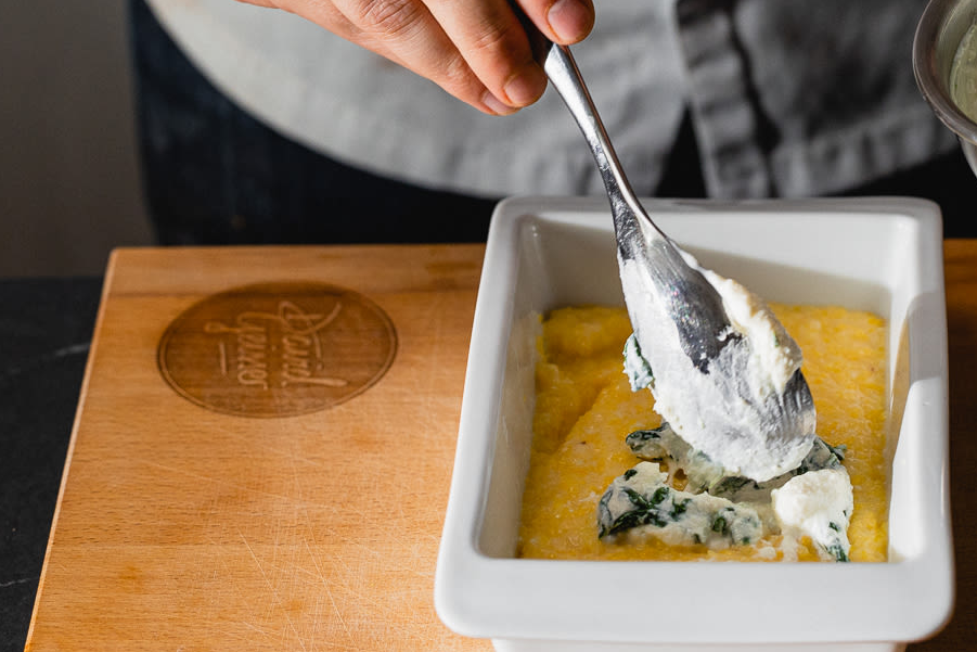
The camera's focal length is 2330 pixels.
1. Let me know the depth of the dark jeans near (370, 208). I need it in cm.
98.9 cm
